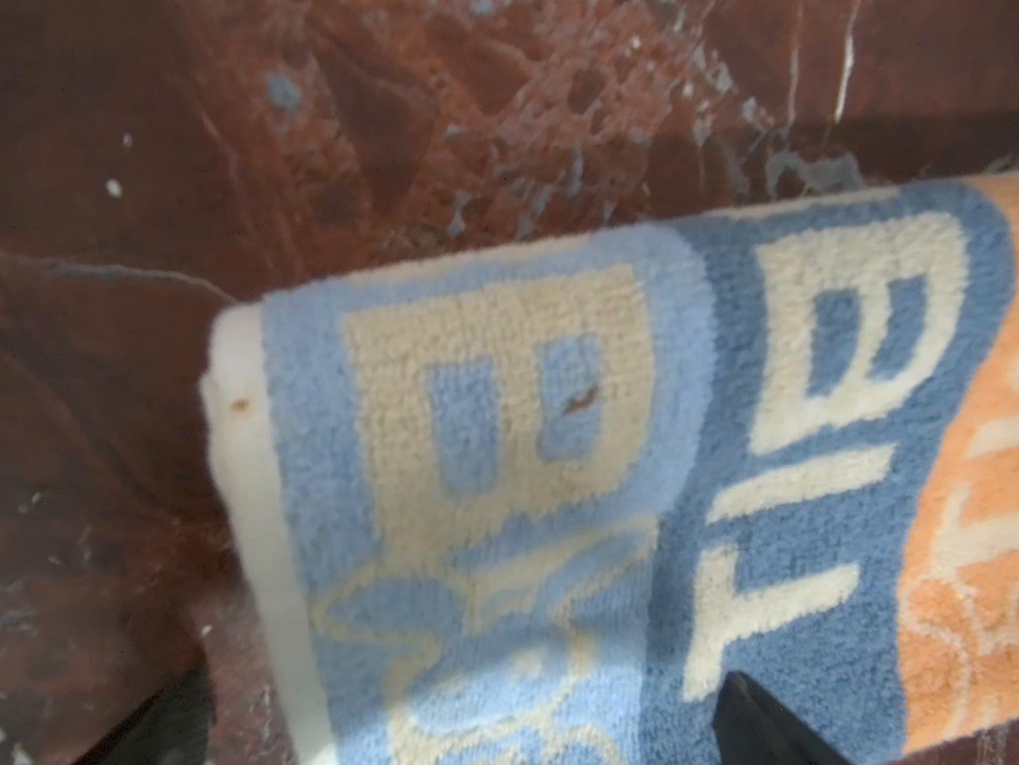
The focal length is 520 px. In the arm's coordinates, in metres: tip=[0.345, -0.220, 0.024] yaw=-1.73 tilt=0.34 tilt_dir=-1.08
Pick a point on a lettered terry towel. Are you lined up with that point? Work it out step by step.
Lettered terry towel: at (810, 442)
Where the gripper would land: (456, 708)
Error right in the picture ≈ 0.064 m
Error up in the picture ≈ 0.044 m
Picture right, in the arm's axes = (cos(yaw), sin(yaw)) = (cos(-1.73), sin(-1.73)) = (-0.159, -0.987)
Picture up, in the arm's axes = (-sin(yaw), cos(yaw)) = (0.987, -0.159)
Move = error right · picture right + error up · picture up = 0.064 · (-0.159, -0.987) + 0.044 · (0.987, -0.159) = (0.033, -0.070) m
New position = tip + move = (0.345, -0.220) + (0.033, -0.070) = (0.378, -0.290) m
Length of the move = √(0.033² + (-0.070)²) = 0.077 m
Lined up (within 0.02 m)? 0.077 ≥ 0.02, so no
